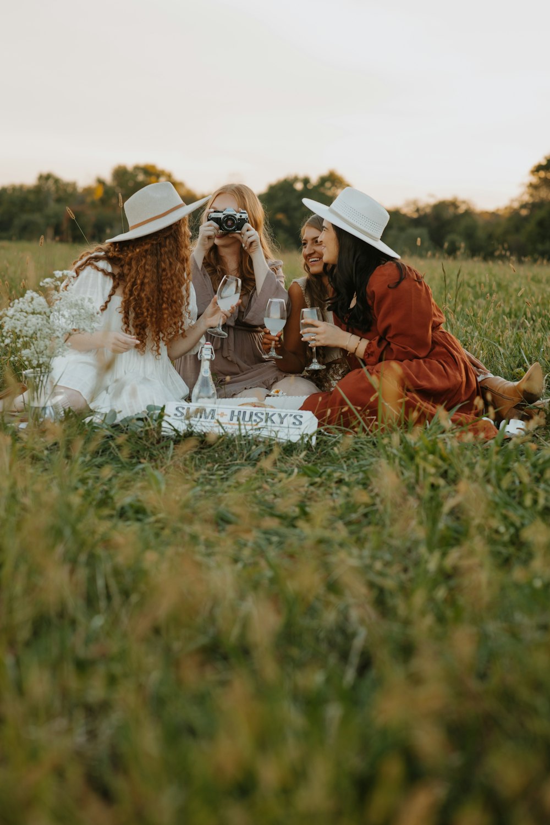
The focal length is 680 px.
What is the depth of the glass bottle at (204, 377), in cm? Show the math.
Endpoints: (206, 342), (206, 401)
Actual size: about 32.0 cm
Size in the image = 401 - 342 = 59 px
Distance = focal length * actual size / size in the image = 680 * 32.0 / 59 = 368.8 cm
